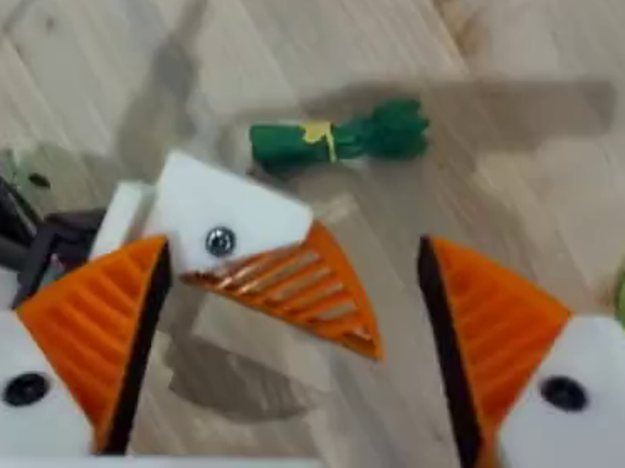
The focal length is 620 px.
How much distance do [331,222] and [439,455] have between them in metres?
0.164

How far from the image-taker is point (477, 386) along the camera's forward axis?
126mm

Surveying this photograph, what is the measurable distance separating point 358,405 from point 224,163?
174 mm

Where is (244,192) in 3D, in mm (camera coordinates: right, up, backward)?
(-22, 14, -197)

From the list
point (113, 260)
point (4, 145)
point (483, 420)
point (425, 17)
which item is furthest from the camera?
point (4, 145)

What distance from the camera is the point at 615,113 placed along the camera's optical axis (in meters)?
0.343

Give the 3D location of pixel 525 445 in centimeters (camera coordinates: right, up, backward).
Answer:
(3.6, -3.6, -10.8)

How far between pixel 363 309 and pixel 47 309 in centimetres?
10.6

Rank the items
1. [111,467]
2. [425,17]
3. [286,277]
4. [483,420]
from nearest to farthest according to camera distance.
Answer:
[111,467] < [483,420] < [286,277] < [425,17]

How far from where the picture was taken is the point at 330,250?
0.679 feet

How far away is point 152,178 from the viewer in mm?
377

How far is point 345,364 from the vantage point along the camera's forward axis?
0.389 meters

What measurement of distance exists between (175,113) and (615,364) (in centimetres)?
29.8

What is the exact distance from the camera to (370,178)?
363 mm

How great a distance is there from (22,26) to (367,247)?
25.1 cm

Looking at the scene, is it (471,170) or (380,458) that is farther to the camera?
(380,458)

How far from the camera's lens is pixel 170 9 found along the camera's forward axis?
0.355m

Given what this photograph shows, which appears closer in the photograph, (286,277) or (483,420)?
(483,420)

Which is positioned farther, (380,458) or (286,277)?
(380,458)

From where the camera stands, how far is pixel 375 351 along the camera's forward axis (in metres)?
0.213

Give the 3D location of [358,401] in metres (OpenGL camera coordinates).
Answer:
(0.029, -0.107, -0.393)

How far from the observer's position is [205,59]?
0.359m

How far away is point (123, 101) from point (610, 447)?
1.087 feet
